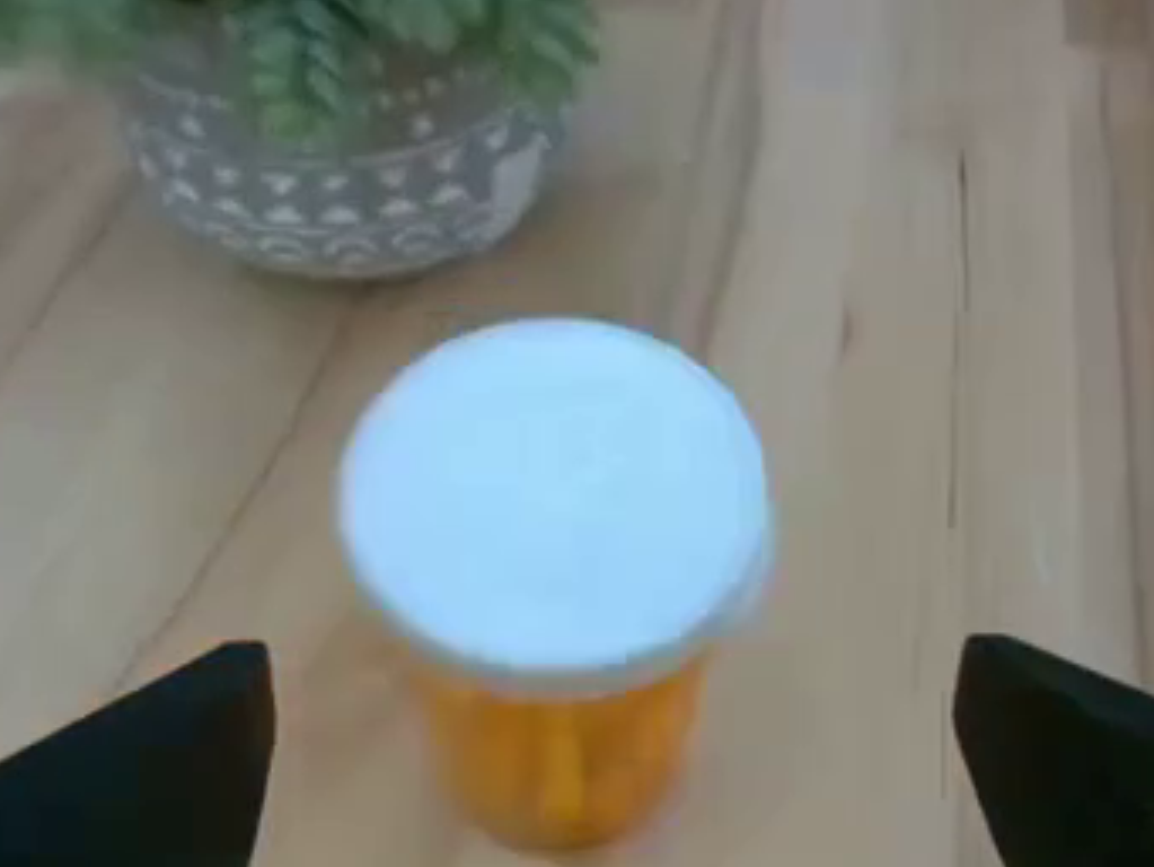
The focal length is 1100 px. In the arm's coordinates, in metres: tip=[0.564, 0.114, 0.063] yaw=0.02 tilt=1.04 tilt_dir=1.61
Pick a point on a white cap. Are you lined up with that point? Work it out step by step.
White cap: at (556, 570)
Going straight down, the gripper lands at: (627, 690)
Gap right in the image ≈ -0.007 m
Gap up in the image ≈ 0.009 m
Image right, in the arm's axes = (cos(yaw), sin(yaw)) = (cos(0.02), sin(0.02)) = (1.000, 0.020)
Image up, in the arm's axes = (-sin(yaw), cos(yaw)) = (-0.020, 1.000)
Move = gap right * image right + gap up * image up = -0.007 * (1.000, 0.020) + 0.009 * (-0.020, 1.000) = (-0.007, 0.009) m
Target = tip + move = (0.564, 0.114) + (-0.007, 0.009) = (0.557, 0.123) m
Distance to move = sqrt((-0.007)^2 + 0.009^2) = 0.011 m
Lined up (within 0.02 m)? 0.011 < 0.02, so yes
